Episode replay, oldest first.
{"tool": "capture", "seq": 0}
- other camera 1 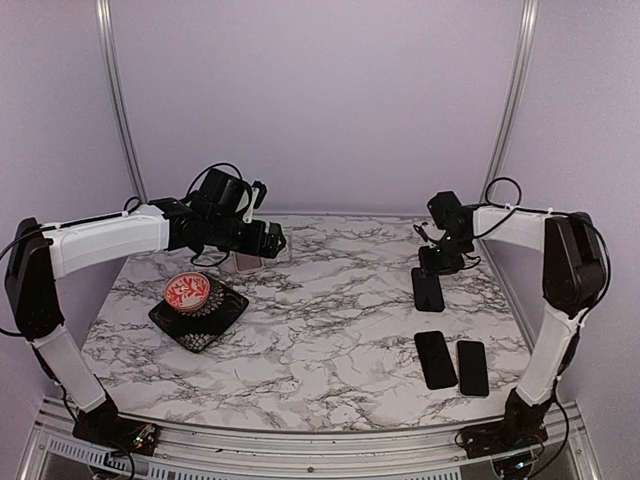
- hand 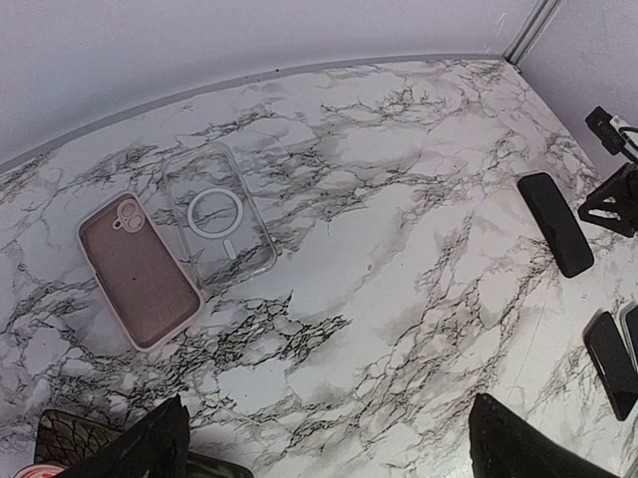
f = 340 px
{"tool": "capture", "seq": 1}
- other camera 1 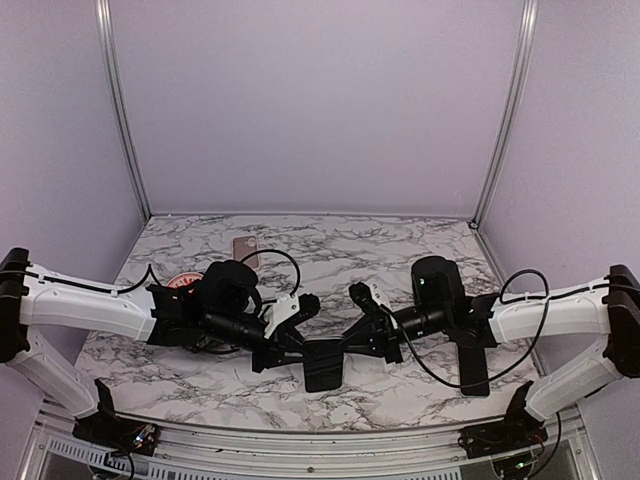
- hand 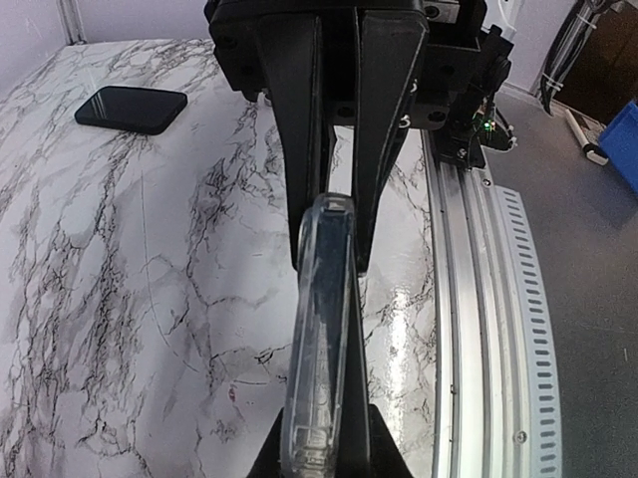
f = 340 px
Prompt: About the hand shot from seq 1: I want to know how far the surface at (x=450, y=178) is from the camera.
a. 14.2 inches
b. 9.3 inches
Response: a

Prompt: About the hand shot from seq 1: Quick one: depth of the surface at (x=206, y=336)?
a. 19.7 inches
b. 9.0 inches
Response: b

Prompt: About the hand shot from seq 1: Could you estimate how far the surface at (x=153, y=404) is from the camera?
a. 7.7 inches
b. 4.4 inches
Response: a

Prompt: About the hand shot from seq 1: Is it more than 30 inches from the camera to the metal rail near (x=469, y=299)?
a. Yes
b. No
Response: b

